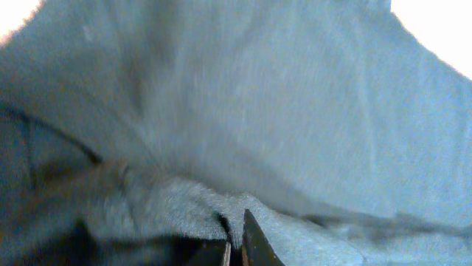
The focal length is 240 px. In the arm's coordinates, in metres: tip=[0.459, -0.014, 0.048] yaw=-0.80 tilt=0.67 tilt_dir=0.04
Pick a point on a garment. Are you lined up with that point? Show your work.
Garment: at (284, 98)
Going straight down, the gripper lands at: (191, 191)
Gap right in the image ~ 0.067 m
Gap up in the image ~ 0.062 m
Image right, in the arm's axes = (cos(yaw), sin(yaw)) = (cos(-0.80), sin(-0.80)) = (0.697, -0.717)
Image up, in the arm's axes = (-sin(yaw), cos(yaw)) = (0.717, 0.697)
Move = gap right * image right + gap up * image up = 0.067 * (0.697, -0.717) + 0.062 * (0.717, 0.697) = (0.091, -0.005) m
New position = tip + move = (0.459, -0.014) + (0.091, -0.005) = (0.550, -0.019) m
Length of the move = sqrt(0.091**2 + (-0.005)**2) = 0.091 m
Lined up (within 0.02 m)? 0.091 >= 0.02, so no
